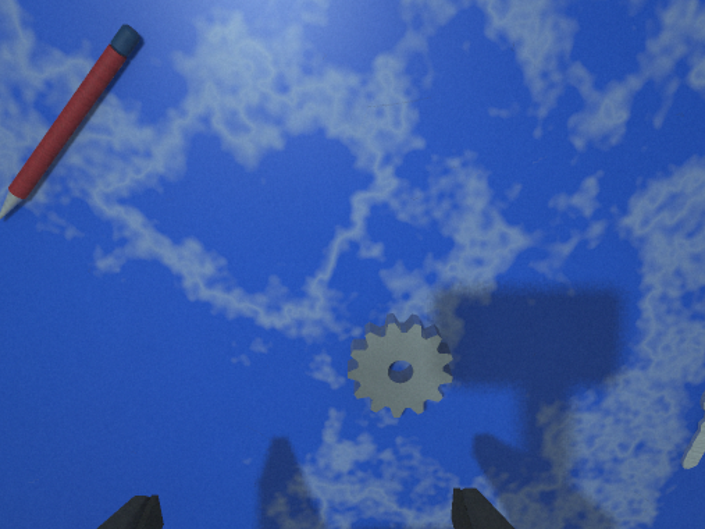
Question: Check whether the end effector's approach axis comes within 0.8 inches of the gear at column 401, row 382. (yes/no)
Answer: No

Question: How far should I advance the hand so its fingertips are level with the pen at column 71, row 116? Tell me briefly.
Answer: Around 4.3 inches forward.

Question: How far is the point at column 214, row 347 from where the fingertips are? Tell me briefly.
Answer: Something like 4.9 inches.

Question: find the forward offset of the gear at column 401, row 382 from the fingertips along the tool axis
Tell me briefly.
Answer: 3.9 inches or so.

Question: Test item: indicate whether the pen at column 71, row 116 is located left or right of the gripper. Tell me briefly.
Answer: Going by the photo, left.

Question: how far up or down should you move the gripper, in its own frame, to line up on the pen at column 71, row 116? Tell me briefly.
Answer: The pen at column 71, row 116 is 3.5 inches up.

